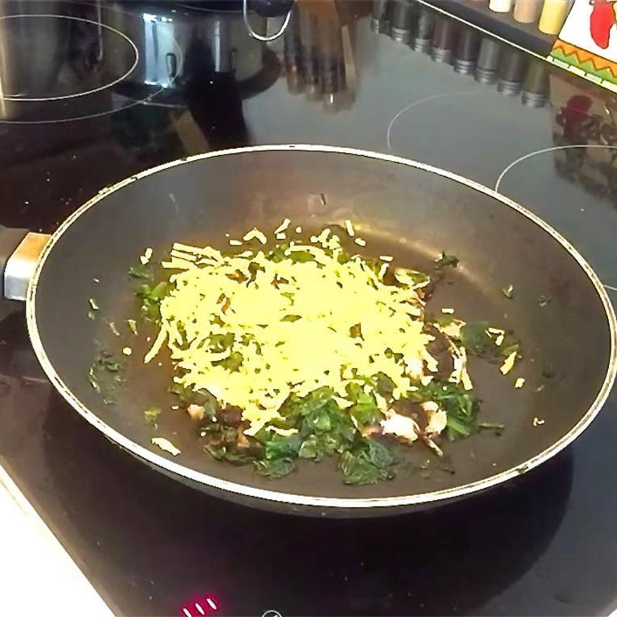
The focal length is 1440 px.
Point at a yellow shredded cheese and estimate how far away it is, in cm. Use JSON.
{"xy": [288, 326], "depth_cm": 76.6}
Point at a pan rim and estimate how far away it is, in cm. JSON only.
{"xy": [301, 497], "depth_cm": 62.3}
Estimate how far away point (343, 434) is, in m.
0.70
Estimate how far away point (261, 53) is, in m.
1.06
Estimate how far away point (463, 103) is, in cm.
100.8
